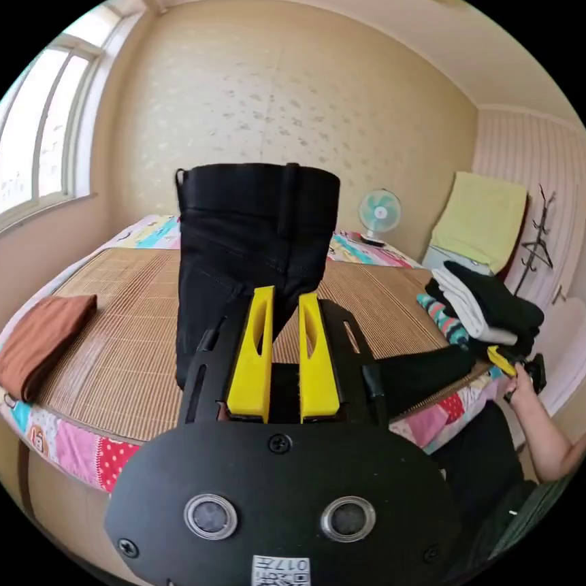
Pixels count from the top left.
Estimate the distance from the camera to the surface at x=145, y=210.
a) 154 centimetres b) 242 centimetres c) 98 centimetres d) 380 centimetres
a)

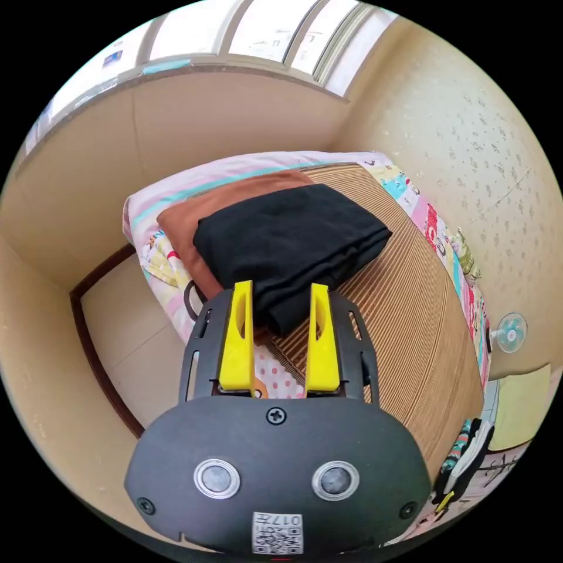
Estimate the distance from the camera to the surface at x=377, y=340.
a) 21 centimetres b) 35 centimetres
b)

